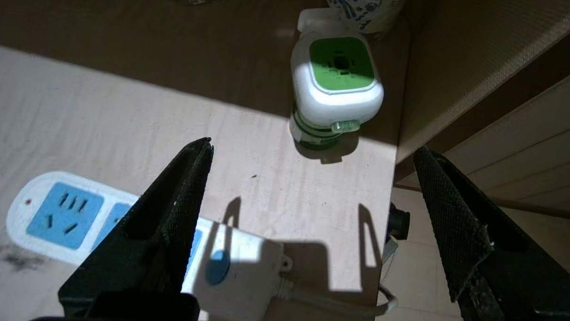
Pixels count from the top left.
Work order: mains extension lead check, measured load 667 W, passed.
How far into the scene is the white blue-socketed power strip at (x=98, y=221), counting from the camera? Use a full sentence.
The camera is separated from the white blue-socketed power strip at (x=98, y=221) by 21.3 cm.
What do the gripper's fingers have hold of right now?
Nothing; they are open and empty.
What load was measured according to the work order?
The measured load was 667 W.
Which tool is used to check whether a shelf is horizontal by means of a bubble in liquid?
A spirit level.
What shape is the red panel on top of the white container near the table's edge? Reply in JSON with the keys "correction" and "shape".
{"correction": "The panel is green, not red", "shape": "roughly square with rounded corners"}
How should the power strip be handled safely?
Keep it dry; don't pull the cord.
